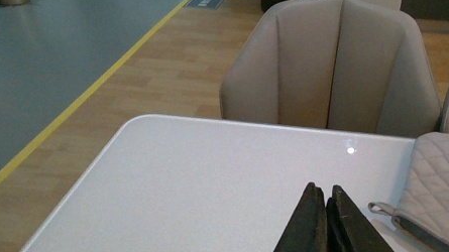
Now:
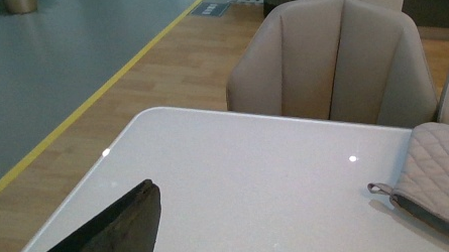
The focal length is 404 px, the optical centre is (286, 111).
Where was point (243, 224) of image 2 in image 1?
[236, 248]
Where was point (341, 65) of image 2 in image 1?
[340, 68]
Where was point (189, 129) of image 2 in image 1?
[180, 139]
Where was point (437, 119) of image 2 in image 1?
[440, 127]
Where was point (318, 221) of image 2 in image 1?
hidden
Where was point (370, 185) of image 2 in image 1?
[371, 205]
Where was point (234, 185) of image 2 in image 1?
[227, 203]
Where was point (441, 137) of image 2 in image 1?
[445, 149]
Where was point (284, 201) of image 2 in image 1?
[279, 221]
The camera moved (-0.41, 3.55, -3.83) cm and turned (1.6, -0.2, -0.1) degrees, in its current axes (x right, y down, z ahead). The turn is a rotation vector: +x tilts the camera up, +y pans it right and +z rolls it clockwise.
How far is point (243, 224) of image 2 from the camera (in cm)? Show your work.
Same point in image 1: (236, 248)
Lens distortion: small
Without the rotation = (236, 248) rotated by (-1.6, 0.2, 0.1) degrees = (237, 261)
Shift in y = 261 - 224 = 37 px
Pixels from centre = 261 - 111 = 150 px
Depth = (focal length * move down - pixels from centre * move ahead) / shift = (404 * 3.55 - 150 * (-3.83)) / 37 = (1434.2 - (-574.5)) / 37 = 2008.7 / 37 = 54.3 cm
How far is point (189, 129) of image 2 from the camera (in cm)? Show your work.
Same point in image 1: (180, 139)
Lens distortion: small
Without the rotation = (180, 139) rotated by (-1.6, 0.2, 0.1) degrees = (181, 150)
Shift in y = 150 - 129 = 21 px
Pixels from centre = 150 - 111 = 39 px
Depth = (focal length * move down - pixels from centre * move ahead) / shift = (404 * 3.55 - 39 * (-3.83)) / 21 = (1434.2 - (-149.37)) / 21 = 1583.57 / 21 = 75.4 cm
